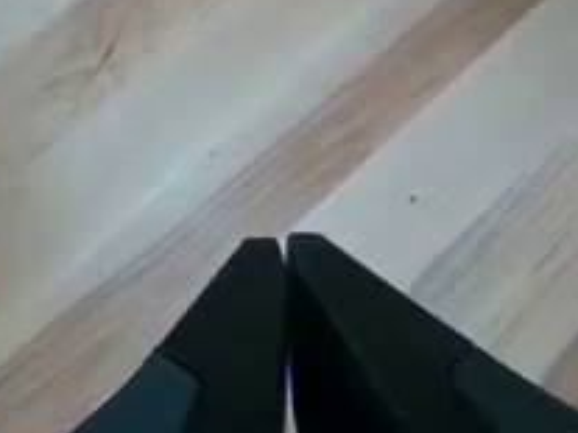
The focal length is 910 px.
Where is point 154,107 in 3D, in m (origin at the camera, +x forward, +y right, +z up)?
(0.358, -0.054, 0.044)

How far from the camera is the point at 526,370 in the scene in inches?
13.20

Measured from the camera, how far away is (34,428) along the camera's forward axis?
329mm

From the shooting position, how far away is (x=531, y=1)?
0.368 m

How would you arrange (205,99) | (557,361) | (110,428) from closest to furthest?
(110,428), (557,361), (205,99)

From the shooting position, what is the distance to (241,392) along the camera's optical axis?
0.069 metres

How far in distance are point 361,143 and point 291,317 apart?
26.8cm

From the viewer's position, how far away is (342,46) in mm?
364

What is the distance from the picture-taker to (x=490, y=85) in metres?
0.360

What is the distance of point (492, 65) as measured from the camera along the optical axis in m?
0.362

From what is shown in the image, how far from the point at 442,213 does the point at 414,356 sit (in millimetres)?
277

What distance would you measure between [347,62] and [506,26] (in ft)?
0.214

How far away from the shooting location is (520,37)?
36.4 centimetres

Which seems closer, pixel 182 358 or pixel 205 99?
pixel 182 358

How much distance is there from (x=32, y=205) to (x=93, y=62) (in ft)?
0.209

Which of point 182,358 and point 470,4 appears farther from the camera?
point 470,4

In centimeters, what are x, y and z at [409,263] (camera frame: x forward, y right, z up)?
(34.4, 4.3, -1.7)

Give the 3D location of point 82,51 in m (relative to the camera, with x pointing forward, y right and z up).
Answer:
(0.363, -0.086, 0.068)

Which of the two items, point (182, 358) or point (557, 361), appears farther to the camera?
point (557, 361)

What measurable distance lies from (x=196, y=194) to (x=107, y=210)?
3.5cm

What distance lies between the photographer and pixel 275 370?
0.073 metres

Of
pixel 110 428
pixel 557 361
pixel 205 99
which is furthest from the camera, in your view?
pixel 205 99

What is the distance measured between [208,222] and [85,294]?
0.177ft
